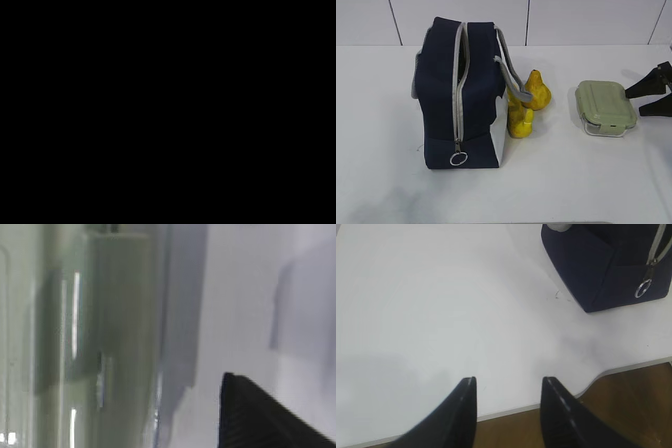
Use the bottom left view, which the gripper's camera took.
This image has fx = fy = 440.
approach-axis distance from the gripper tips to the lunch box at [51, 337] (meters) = 0.017
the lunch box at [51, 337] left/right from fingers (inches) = left by 0.6
